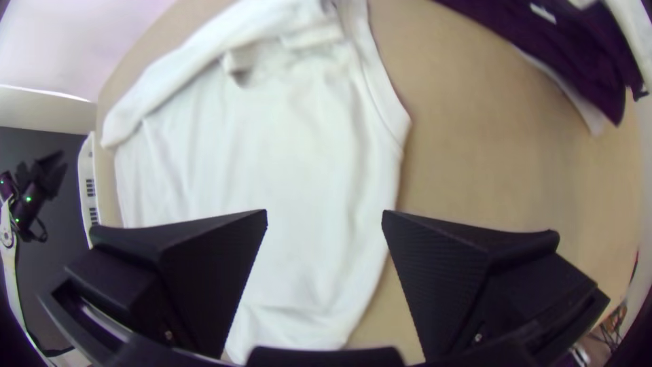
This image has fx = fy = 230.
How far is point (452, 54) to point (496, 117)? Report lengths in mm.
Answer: 73 mm
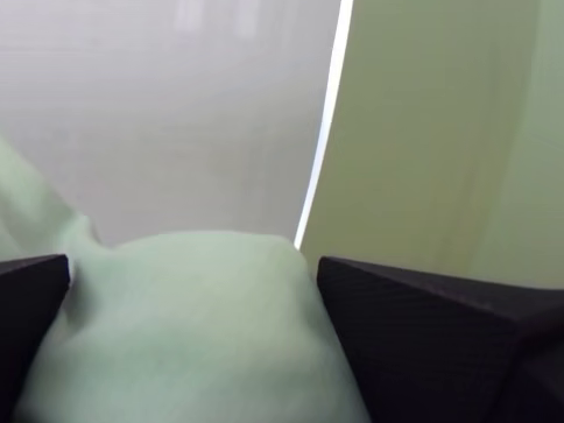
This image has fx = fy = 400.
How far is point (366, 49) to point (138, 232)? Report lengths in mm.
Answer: 445 mm
